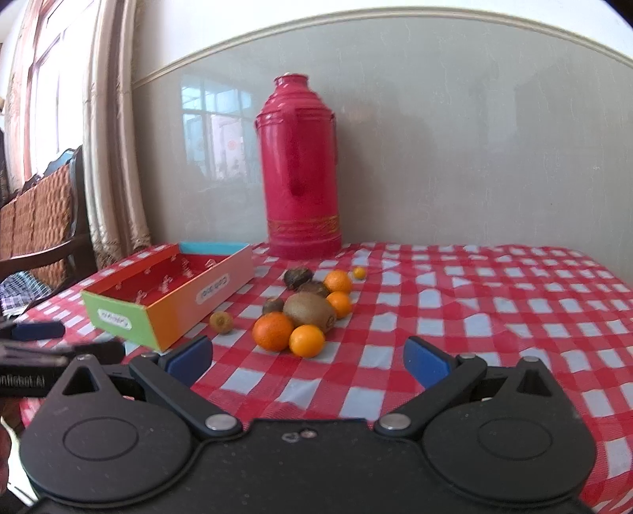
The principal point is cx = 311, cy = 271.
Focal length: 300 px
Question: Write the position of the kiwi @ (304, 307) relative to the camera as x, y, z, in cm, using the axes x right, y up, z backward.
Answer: (-0.4, -4.0, -30.1)

